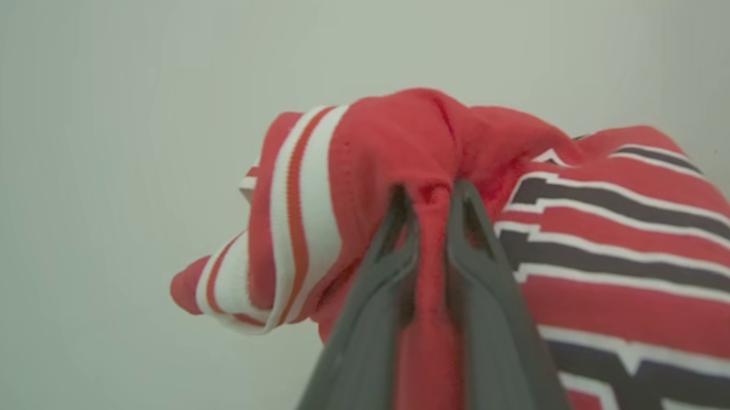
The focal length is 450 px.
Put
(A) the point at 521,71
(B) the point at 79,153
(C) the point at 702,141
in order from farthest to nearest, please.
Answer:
(C) the point at 702,141
(A) the point at 521,71
(B) the point at 79,153

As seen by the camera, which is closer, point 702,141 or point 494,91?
point 494,91

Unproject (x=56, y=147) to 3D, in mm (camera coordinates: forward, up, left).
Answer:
(361, 44, 233)

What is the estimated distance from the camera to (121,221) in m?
0.382

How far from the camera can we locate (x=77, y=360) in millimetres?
392

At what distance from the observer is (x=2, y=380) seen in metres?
0.380

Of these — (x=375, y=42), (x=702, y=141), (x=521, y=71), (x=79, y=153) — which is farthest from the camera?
(x=702, y=141)

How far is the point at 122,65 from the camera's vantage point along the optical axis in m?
0.364

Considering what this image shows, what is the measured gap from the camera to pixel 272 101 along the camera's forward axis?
39.5 centimetres

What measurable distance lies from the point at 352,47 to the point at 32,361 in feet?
1.217

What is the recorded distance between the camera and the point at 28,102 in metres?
0.352

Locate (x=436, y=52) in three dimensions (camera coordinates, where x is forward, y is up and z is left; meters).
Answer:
(0.427, 0.152, -0.073)

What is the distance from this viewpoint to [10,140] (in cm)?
35.3

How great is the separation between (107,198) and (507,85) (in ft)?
1.266

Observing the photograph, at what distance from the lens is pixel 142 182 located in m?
0.381

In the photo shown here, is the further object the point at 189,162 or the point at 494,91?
the point at 494,91

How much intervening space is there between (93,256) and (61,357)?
0.285 feet

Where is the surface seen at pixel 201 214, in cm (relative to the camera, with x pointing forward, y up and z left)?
(39.7, -0.8, 13.6)

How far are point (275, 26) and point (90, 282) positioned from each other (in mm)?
259

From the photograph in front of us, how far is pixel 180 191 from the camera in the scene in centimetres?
39.0

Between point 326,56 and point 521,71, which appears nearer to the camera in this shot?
point 326,56

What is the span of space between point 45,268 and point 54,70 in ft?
0.503

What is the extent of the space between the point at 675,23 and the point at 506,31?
0.263 metres
